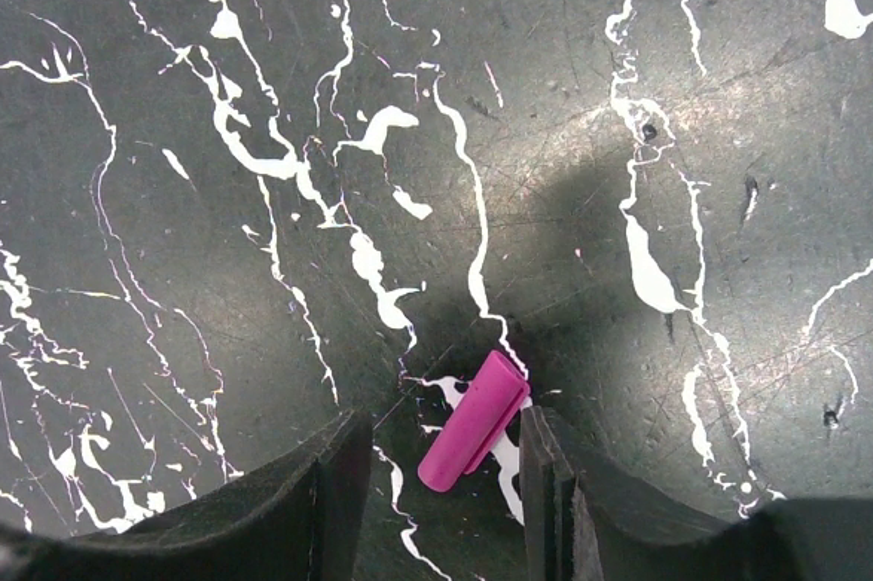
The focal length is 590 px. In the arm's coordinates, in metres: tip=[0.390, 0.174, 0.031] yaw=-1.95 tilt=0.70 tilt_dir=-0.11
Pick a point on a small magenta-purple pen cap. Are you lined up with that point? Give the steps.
Small magenta-purple pen cap: at (497, 391)
Where the gripper would land if lowered straight down: (452, 407)
Error right in the image ≈ 0.012 m
Error up in the image ≈ 0.005 m
Image right, in the arm's axes = (cos(yaw), sin(yaw)) = (cos(-1.95), sin(-1.95)) = (-0.370, -0.929)
Image up, in the arm's axes = (-sin(yaw), cos(yaw)) = (0.929, -0.370)
Move = error right × image right + error up × image up = 0.012 × (-0.370, -0.929) + 0.005 × (0.929, -0.370) = (0.000, -0.013) m
Goal = tip + move = (0.390, 0.174) + (0.000, -0.013) = (0.390, 0.161) m
Distance to move = √(0.000² + (-0.013)²) = 0.013 m
Lined up (within 0.02 m)? 0.013 < 0.02, so yes
